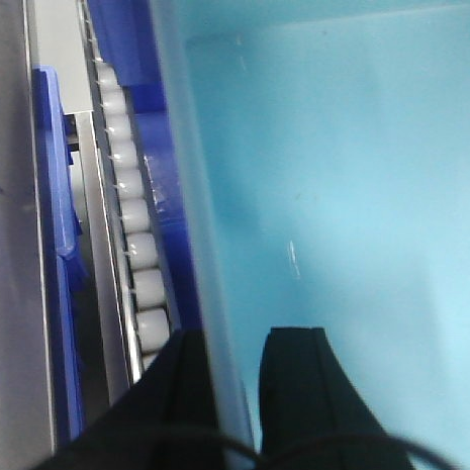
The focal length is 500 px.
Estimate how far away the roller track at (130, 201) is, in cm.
40.7
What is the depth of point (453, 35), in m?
0.206
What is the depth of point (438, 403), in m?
0.179
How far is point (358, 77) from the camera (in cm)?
20.1
